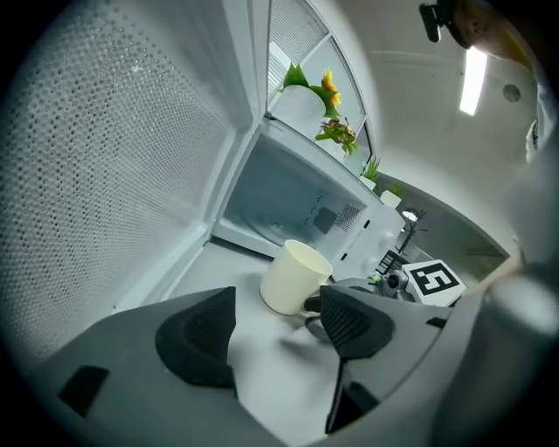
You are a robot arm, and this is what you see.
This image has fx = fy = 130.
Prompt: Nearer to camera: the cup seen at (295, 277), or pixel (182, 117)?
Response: Pixel (182, 117)

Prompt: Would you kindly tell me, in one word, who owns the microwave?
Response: Unknown

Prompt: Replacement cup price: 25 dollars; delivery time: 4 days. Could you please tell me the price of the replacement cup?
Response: 25 dollars.

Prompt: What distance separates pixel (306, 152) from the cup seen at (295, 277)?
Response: 0.202 m

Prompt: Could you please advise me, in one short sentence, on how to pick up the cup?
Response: Please grip it gently but firmly by its sides or handle, keeping it upright.

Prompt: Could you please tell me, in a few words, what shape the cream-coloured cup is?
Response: Roughly cylindrical.

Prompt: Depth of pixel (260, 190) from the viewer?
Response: 0.469 m

